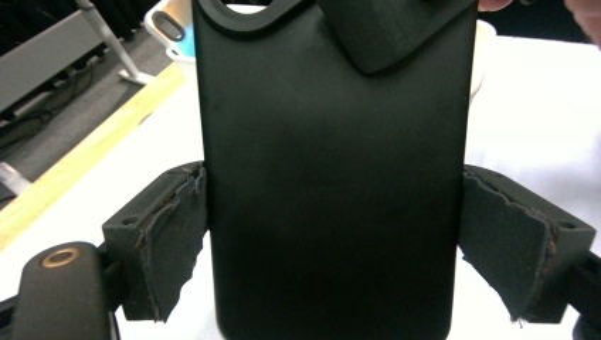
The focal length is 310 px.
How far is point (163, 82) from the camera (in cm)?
48.4
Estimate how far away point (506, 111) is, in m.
0.299
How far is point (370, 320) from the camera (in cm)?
8.5
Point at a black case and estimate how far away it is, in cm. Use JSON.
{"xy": [335, 116], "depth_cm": 8.0}
